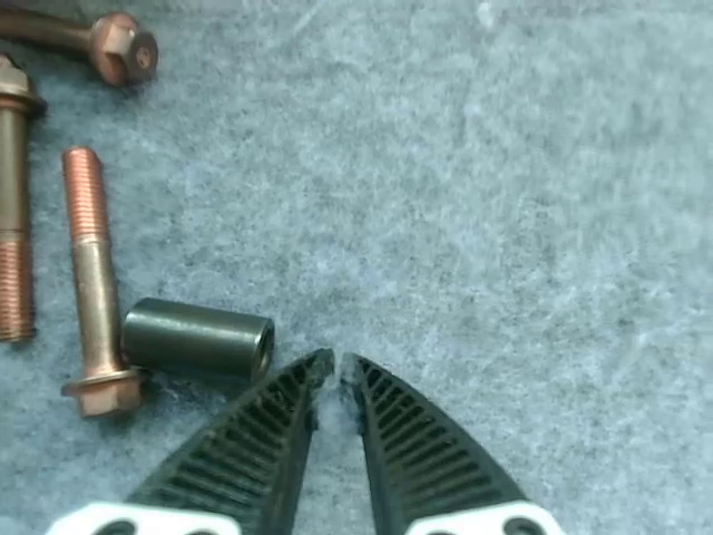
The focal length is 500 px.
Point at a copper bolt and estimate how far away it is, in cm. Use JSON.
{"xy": [107, 389], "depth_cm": 12.6}
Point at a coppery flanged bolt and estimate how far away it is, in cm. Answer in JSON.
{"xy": [20, 103], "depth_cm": 13.8}
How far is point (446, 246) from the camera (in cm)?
14.1
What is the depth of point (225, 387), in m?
0.13
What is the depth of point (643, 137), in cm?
14.5
